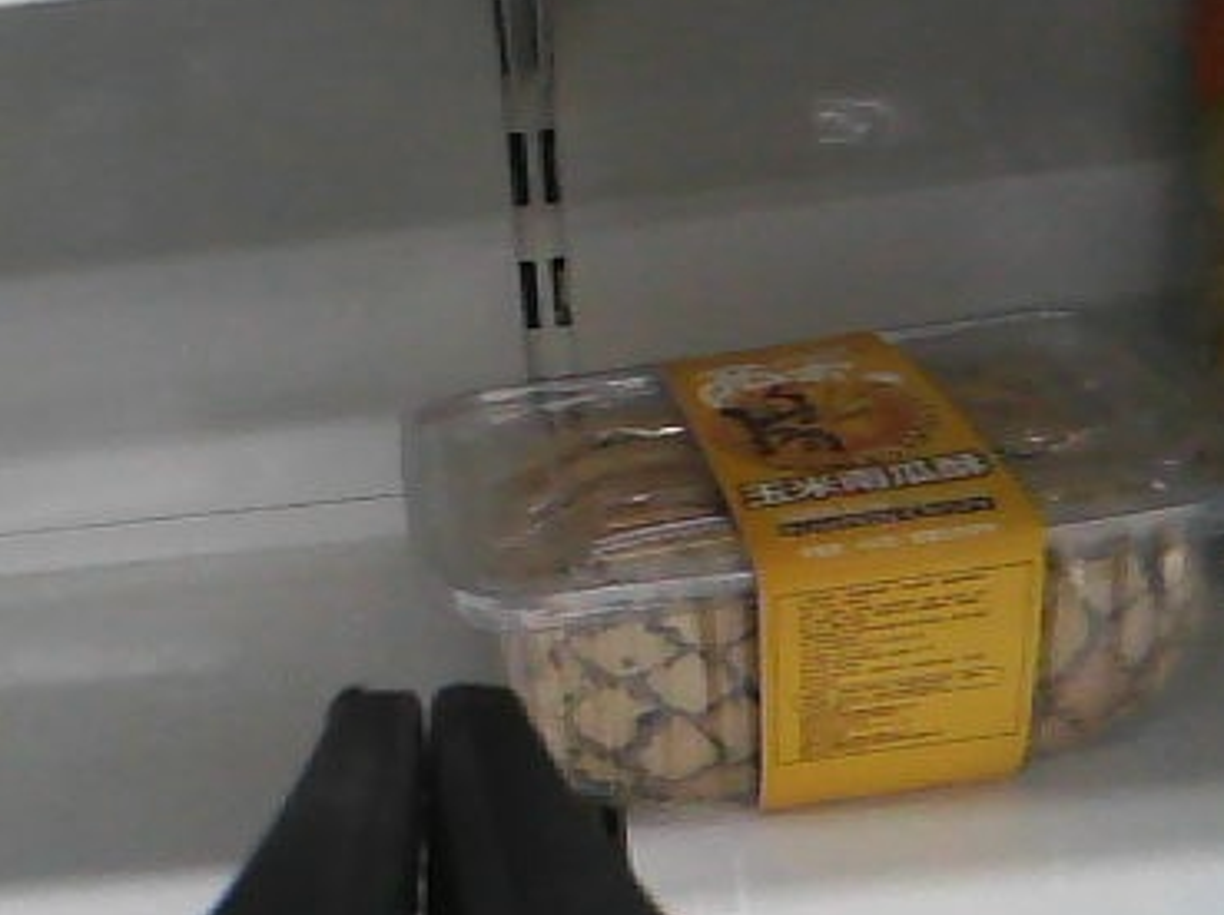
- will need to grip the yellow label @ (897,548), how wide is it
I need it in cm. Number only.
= 7.2
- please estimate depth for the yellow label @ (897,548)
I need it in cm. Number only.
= 41.2
